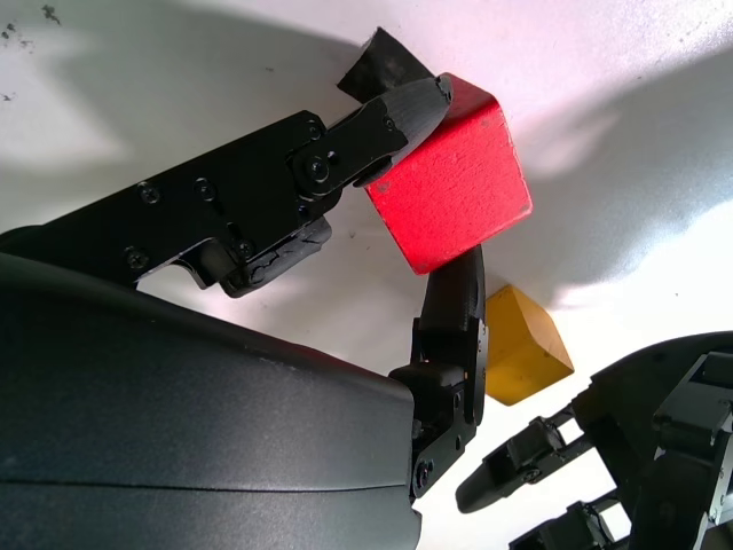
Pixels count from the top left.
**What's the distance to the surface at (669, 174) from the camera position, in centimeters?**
Depth: 22.9 centimeters.

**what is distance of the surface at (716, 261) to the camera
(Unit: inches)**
About 10.8 inches from the camera.

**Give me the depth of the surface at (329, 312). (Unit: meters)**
About 0.288 meters.

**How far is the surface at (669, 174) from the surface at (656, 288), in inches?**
My estimate is 3.5 inches.

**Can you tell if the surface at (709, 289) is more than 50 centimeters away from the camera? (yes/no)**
no

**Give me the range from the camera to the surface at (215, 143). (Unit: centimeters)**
That's 20.6 centimeters.

